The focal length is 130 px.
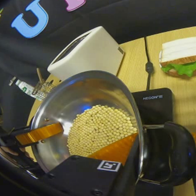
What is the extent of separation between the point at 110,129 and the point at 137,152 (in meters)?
0.11

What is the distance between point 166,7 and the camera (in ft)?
1.13

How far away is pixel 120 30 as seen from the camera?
557 millimetres

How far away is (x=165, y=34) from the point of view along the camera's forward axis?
0.32 metres

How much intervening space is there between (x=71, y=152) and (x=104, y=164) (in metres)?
0.20

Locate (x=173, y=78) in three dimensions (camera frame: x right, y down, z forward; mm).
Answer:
(151, -47, 217)

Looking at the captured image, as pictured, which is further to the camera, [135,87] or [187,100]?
[135,87]

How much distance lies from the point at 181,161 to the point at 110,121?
0.497 ft

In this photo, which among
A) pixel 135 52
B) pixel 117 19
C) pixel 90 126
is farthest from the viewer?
pixel 117 19

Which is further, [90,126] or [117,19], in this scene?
[117,19]

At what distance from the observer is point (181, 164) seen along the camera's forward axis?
0.07 m

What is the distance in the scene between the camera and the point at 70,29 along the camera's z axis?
668 millimetres

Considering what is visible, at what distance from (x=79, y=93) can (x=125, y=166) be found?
0.20 meters

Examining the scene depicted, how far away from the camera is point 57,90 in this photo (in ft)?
0.87

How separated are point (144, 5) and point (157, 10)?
6.9cm

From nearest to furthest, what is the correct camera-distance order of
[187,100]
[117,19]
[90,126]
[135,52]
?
[187,100], [90,126], [135,52], [117,19]

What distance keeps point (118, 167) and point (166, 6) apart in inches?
24.28

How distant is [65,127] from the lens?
28.6 cm

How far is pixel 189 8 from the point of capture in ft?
0.95

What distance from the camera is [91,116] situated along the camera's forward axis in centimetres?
25.2

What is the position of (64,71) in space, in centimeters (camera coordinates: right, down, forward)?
(-9.5, -6.9, 30.4)

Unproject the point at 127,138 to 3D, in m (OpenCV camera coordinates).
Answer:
(0.029, 0.051, 0.129)
